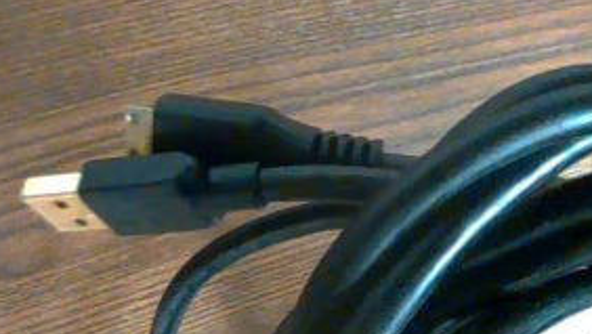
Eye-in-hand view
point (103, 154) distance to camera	21.5 cm
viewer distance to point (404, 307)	8.2 cm
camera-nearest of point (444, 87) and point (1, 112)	point (1, 112)
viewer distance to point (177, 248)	21.8 cm
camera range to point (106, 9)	22.0 cm
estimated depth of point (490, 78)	26.5 cm
